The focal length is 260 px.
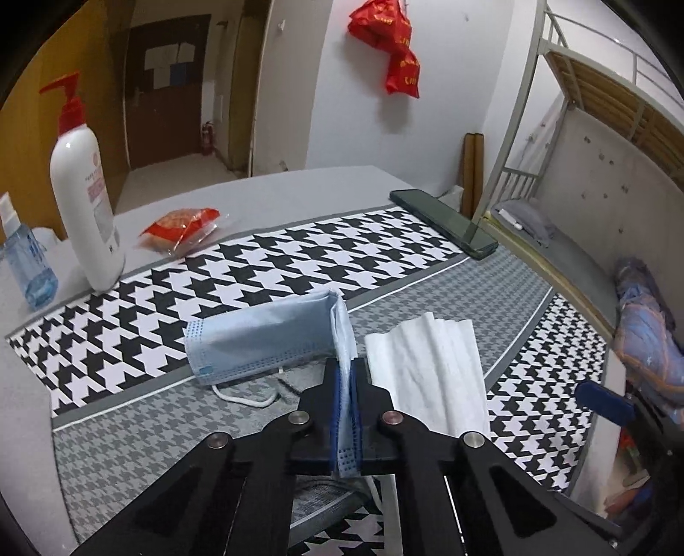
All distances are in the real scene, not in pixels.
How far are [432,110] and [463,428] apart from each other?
1.81 meters

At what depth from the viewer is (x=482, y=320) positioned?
0.713 feet

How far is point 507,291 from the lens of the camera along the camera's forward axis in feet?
0.84

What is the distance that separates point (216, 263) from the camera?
0.21 m

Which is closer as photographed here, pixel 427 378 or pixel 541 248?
pixel 427 378

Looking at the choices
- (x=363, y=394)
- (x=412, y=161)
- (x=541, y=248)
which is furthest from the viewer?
(x=412, y=161)

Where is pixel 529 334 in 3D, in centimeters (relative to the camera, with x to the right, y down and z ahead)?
(18.5, 3.6, 21.5)

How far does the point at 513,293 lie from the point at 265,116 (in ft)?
5.71

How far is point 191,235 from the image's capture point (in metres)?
0.21

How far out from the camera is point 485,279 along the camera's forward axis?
265 mm

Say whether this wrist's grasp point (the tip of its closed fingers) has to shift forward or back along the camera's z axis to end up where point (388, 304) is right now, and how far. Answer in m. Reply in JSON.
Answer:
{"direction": "forward", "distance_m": 0.082}

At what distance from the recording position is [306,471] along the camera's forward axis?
0.06 m

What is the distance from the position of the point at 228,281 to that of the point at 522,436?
259 millimetres

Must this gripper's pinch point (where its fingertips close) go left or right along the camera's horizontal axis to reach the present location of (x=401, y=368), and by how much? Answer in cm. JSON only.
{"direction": "right", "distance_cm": 3.0}

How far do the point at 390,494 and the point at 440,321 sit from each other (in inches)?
3.69

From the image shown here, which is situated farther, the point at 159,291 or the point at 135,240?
the point at 135,240

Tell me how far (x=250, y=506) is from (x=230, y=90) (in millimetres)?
2776

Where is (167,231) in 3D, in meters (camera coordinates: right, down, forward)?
(-0.169, -0.063, 0.206)

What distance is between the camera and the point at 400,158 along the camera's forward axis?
1.46m

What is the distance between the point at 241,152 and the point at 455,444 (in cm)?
279.2

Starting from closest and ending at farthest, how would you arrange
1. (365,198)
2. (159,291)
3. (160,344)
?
(160,344)
(159,291)
(365,198)

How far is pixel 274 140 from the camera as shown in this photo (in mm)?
1353

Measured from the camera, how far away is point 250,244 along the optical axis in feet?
0.79

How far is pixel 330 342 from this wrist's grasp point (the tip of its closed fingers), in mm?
23

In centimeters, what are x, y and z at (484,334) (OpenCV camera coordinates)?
(12.2, 3.2, 20.5)

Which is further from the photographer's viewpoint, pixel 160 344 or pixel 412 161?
pixel 412 161

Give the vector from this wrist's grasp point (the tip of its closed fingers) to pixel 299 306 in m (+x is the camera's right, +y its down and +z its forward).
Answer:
(-0.022, -0.031, 0.001)
